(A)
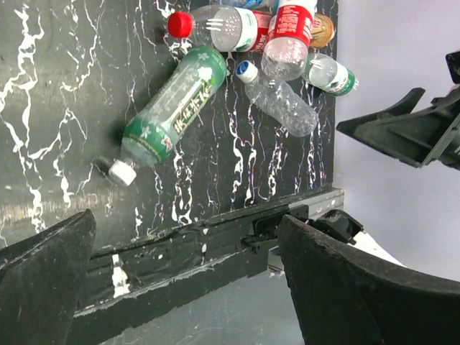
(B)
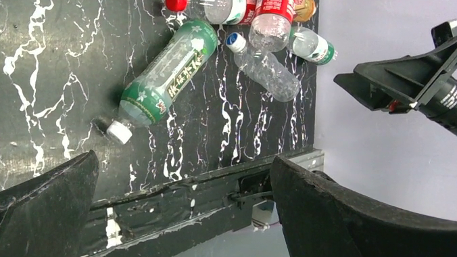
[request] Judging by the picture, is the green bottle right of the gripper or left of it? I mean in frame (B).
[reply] left
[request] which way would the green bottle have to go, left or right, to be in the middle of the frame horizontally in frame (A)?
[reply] right
